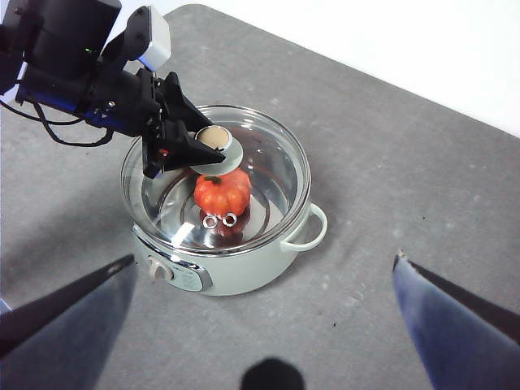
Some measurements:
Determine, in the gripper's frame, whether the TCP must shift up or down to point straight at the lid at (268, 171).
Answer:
Down
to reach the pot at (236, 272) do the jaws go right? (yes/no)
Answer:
No
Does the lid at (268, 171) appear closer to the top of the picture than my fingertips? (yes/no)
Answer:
Yes
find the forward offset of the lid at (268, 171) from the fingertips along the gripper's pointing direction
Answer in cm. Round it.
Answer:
42 centimetres
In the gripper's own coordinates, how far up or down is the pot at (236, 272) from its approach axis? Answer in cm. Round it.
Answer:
Down: 18 centimetres
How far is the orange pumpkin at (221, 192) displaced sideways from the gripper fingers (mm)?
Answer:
Left: 60 millimetres
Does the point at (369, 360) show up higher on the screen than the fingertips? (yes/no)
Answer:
No
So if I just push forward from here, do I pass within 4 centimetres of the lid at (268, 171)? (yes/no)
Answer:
No
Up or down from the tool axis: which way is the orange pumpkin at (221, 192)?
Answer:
Down
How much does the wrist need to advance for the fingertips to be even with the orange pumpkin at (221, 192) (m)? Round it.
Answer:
0.34 metres
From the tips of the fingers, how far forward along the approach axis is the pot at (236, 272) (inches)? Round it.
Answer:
10 inches
